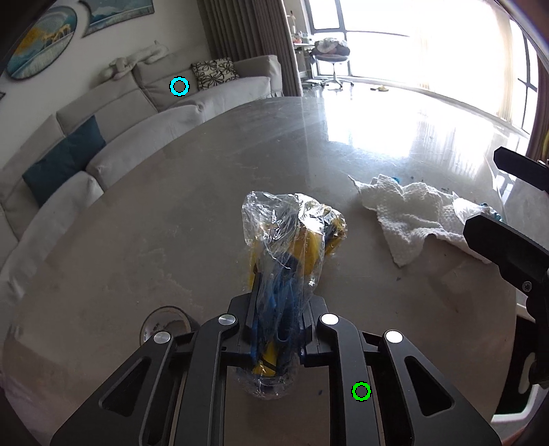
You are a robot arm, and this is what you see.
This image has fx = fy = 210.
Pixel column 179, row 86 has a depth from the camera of 131.7 centimetres.
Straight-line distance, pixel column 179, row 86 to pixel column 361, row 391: 195.4 centimetres.
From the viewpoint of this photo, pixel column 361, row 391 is 4.3 centimetres away.
